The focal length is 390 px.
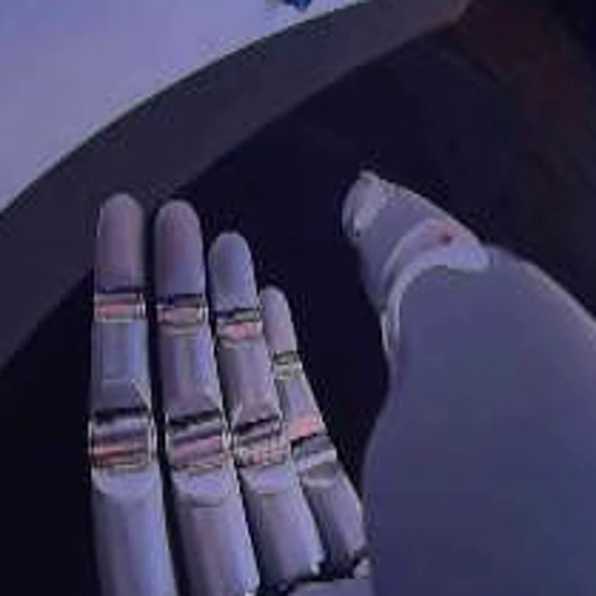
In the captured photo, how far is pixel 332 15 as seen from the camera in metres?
0.319

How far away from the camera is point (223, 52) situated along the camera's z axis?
0.237m

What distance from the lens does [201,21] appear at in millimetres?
201

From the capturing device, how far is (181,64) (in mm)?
214

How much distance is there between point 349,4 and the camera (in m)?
0.324

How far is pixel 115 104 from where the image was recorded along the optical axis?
19.3 centimetres
